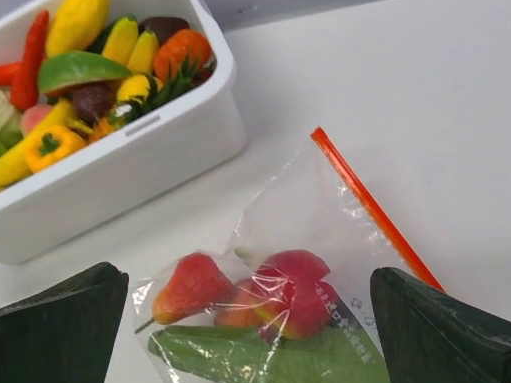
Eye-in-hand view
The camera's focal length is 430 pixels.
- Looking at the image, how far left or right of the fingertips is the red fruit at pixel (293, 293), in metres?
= 0.035 to the right
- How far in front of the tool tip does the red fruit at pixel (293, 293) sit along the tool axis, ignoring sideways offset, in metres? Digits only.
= 0.101
